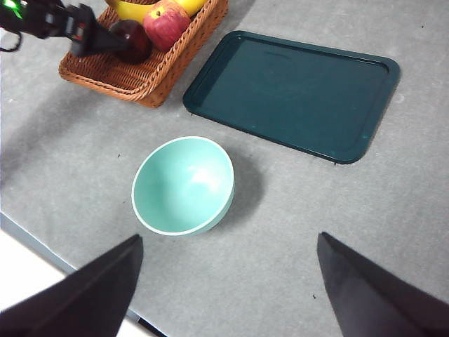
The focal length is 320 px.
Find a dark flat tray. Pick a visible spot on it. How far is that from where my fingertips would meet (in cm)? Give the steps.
Where the fingertips would meet: at (232, 243), depth ~ 12.3 cm
Dark flat tray: at (291, 95), depth ~ 43.2 cm
Forward = object depth - fingertip depth = 43.2 - 12.3 = 30.9 cm
Right of the fingertips ~ 8.3 cm
Down from the fingertips ~ -12.9 cm
Straight-line distance = sqrt(forward**2 + right**2 + down**2) = sqrt(30.9**2 + 8.3**2 + (-12.9)**2) = 34.5 cm
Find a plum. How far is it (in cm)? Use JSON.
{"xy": [131, 38], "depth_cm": 48.4}
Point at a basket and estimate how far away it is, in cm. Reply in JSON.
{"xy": [141, 74], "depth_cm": 52.0}
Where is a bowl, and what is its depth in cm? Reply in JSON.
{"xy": [184, 185], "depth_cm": 41.0}
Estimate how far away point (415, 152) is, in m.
0.355
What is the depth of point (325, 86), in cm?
42.4
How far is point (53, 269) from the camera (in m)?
0.409
